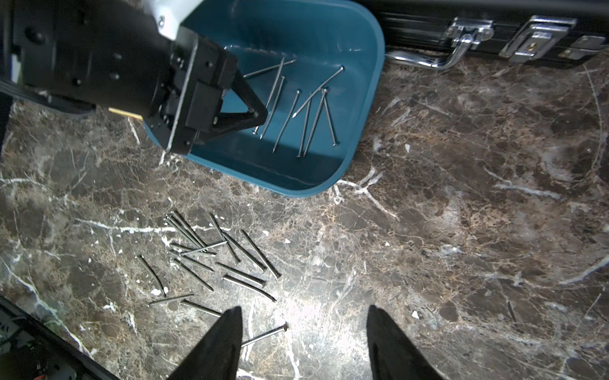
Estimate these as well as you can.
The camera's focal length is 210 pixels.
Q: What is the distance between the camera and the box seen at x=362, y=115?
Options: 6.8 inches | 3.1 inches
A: 6.8 inches
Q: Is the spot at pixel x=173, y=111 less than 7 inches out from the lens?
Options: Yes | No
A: Yes
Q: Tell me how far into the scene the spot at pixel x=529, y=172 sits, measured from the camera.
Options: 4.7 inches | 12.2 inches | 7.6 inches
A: 7.6 inches
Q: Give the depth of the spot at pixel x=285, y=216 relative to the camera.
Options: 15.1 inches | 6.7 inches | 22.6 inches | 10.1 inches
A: 10.1 inches
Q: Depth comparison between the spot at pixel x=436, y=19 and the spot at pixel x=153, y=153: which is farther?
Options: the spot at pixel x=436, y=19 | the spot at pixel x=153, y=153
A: the spot at pixel x=153, y=153
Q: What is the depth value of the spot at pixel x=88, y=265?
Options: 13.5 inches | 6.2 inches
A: 13.5 inches
